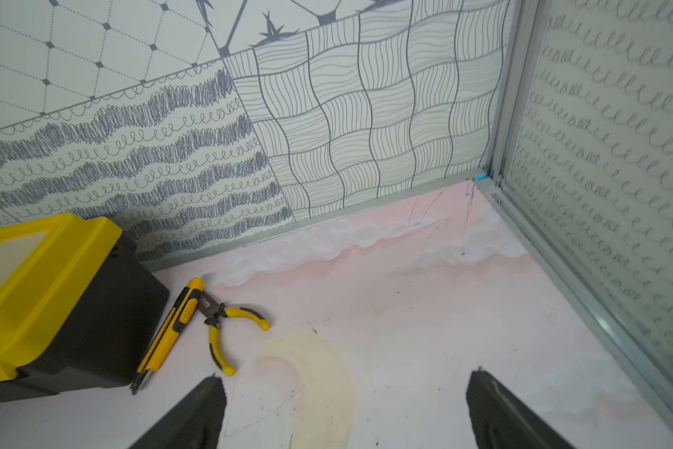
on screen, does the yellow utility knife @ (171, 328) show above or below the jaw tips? above
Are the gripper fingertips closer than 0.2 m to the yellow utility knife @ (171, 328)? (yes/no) no
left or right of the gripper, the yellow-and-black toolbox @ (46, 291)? left
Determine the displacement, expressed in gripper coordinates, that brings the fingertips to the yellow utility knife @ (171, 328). 255 mm to the left, 202 mm down, 232 mm forward
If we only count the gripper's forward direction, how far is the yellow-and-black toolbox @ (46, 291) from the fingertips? roughly 175 mm
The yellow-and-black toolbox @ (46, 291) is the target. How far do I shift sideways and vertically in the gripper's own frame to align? 331 mm to the left, 97 mm down
